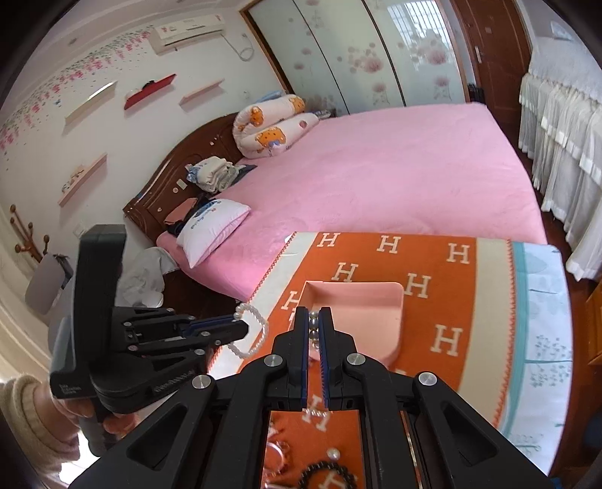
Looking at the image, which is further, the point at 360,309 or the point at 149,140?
the point at 149,140

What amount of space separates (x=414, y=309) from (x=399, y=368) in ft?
0.343

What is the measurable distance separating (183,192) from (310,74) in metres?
2.073

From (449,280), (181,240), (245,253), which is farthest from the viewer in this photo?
(181,240)

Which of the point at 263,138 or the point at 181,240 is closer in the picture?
the point at 181,240

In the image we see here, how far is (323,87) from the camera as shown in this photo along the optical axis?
7.351 feet

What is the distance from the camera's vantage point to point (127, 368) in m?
0.091

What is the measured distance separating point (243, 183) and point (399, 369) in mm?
1521

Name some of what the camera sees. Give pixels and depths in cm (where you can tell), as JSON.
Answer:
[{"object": "single large pearl", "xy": [333, 454], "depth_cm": 24.3}, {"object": "black bead bracelet", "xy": [327, 478]}]

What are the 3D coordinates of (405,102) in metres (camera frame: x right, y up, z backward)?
(1.056, 1.754, -1.987)

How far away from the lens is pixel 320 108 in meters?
2.505

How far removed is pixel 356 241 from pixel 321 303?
0.170 meters

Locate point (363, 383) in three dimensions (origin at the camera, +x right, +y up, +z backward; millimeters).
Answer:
(17, -41, -67)

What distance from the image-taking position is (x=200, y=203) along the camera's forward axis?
1478 millimetres

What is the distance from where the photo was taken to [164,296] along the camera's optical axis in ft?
3.984

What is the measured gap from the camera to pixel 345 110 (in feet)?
7.904

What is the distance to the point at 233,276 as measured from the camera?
0.906 meters

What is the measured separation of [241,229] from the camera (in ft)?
3.473
